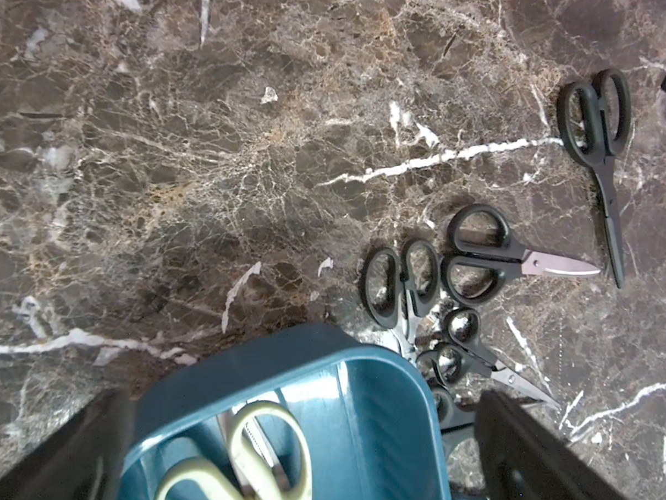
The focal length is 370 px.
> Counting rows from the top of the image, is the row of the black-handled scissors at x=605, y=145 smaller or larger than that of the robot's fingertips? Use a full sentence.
The row number is smaller for the black-handled scissors at x=605, y=145.
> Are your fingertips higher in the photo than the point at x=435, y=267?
No.
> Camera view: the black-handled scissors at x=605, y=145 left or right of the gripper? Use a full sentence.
The lateral correction needed for the black-handled scissors at x=605, y=145 is to the right.
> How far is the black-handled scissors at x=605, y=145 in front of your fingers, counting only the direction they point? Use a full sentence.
The approach-axis offset between the TCP and the black-handled scissors at x=605, y=145 is 8.7 inches.
